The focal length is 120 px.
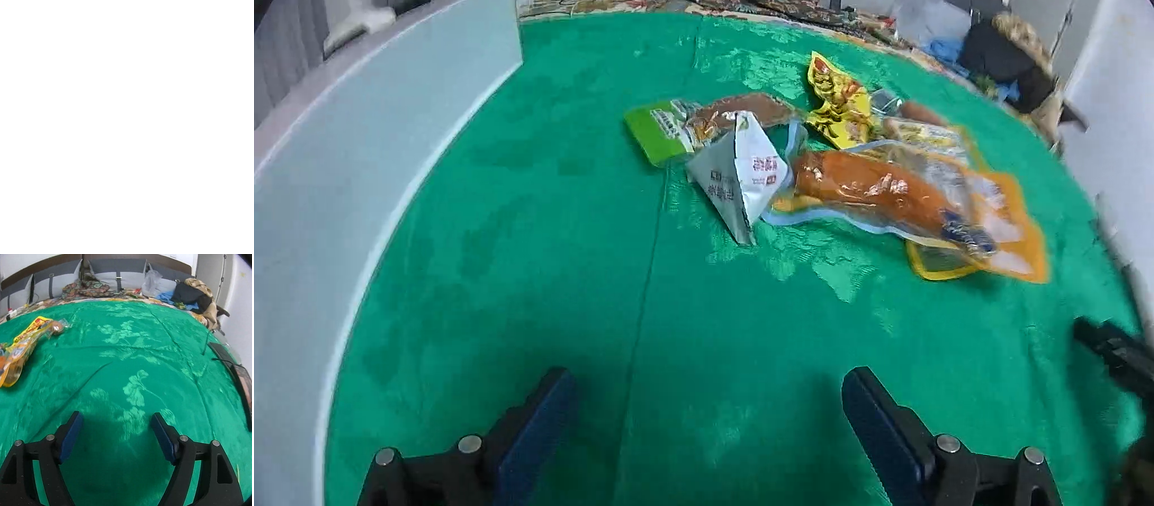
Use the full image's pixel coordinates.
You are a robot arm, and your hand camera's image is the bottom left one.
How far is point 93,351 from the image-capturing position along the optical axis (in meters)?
0.182

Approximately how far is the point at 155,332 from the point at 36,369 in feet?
0.807

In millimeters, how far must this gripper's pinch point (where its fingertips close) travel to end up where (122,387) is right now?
34

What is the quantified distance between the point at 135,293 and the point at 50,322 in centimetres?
86.4

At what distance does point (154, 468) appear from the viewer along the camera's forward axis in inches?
3.47

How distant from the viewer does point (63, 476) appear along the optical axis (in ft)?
0.235

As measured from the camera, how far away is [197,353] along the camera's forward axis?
218 millimetres

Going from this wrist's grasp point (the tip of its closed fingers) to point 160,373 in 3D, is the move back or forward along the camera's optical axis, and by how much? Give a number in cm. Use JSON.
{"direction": "forward", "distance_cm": 3.7}

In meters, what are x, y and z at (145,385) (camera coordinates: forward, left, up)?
(0.149, -0.024, -0.007)

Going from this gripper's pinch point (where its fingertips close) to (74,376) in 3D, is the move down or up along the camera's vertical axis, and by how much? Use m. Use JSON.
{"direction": "up", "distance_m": 0.044}

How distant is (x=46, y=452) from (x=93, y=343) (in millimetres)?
184

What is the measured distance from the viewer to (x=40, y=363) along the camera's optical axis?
156mm

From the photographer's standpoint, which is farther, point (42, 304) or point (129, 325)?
point (42, 304)

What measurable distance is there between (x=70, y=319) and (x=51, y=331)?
9.2 centimetres

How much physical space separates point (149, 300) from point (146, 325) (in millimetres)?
738

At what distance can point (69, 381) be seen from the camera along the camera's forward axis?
0.461 feet

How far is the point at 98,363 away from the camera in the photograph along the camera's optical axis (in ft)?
0.545

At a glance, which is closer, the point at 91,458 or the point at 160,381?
the point at 91,458

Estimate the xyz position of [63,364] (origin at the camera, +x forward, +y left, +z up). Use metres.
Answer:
(0.159, 0.093, 0.023)

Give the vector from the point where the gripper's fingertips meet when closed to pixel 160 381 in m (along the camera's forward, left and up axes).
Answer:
(0.028, -0.056, 0.037)

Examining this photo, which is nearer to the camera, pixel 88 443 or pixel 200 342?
pixel 88 443

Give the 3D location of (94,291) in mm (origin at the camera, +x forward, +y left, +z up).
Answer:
(717, 224, 690)

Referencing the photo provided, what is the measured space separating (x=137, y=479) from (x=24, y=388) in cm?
17.8

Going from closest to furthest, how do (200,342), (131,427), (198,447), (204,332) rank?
(198,447) → (131,427) → (200,342) → (204,332)

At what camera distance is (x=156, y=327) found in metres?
0.269

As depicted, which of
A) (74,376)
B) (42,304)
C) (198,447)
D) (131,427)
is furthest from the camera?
(42,304)

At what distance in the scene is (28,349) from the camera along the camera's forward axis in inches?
5.54
